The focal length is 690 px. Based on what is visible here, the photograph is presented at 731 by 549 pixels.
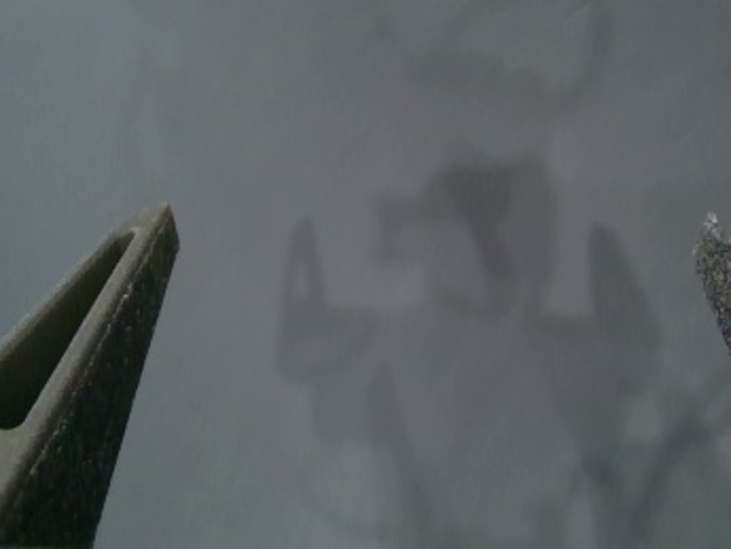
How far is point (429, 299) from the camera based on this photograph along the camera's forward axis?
24.3 cm

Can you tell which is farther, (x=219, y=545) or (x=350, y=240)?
(x=219, y=545)

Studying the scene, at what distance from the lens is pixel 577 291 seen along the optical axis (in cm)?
23.7

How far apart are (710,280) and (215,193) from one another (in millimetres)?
172

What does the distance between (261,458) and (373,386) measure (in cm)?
5.1

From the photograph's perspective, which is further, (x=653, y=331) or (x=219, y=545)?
(x=219, y=545)

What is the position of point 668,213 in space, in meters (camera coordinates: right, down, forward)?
(0.102, -0.021, 0.229)

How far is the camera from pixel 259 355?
0.25 meters

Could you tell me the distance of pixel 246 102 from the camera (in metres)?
0.24

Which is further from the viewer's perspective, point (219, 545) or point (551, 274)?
point (219, 545)

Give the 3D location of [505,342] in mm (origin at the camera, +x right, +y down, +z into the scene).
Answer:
(49, 24, 243)

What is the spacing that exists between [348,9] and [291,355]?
123 millimetres

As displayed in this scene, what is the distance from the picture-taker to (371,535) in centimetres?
26.0

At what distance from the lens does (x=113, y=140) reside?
9.68 inches

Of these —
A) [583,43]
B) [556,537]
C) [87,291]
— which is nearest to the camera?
[87,291]

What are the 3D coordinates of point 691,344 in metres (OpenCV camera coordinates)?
(0.113, 0.024, 0.235)

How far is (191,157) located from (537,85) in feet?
0.40

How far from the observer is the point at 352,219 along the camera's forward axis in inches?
9.50

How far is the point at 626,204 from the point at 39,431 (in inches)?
7.92

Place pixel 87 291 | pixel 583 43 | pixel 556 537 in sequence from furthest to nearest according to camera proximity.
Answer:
pixel 556 537 > pixel 583 43 > pixel 87 291

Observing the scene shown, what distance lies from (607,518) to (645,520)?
13mm

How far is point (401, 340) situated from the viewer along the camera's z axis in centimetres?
24.7

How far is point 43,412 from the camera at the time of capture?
8.0 centimetres
